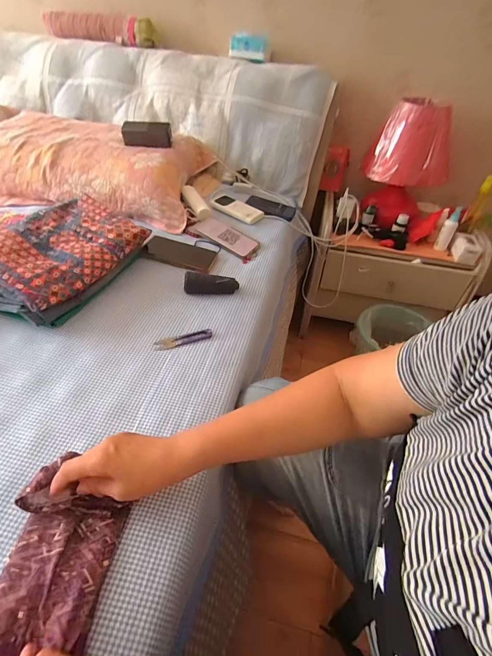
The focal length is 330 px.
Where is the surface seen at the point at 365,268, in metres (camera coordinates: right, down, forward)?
(0.381, -0.192, 1.060)

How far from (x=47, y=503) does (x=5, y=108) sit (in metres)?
1.300

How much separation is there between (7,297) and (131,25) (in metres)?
1.029

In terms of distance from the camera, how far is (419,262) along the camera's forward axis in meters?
1.026

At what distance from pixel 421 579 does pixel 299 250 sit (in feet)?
3.175

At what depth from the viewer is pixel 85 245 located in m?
0.640

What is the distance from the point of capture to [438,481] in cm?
26.4

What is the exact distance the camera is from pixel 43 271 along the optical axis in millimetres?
568

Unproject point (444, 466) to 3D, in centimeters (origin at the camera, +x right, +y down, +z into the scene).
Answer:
(15.3, 10.7, 26.1)

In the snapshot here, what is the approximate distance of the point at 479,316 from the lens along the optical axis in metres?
0.285

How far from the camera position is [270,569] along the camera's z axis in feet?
2.554

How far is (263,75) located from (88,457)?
1.094 metres

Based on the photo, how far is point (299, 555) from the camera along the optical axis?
811 millimetres

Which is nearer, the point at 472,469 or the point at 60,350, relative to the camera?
the point at 472,469

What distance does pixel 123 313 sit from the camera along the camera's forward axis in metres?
0.615

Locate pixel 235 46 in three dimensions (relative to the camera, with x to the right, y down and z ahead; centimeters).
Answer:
(-3.2, -85.2, 98.9)

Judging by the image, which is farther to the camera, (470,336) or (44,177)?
(44,177)

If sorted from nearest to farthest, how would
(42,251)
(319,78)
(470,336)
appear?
(470,336) → (42,251) → (319,78)

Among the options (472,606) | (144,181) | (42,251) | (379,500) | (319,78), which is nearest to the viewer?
(472,606)

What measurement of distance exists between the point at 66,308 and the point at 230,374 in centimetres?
30.9

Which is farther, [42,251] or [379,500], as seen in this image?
[42,251]

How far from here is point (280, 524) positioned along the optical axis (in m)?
0.846

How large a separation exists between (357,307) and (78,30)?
1.345 m
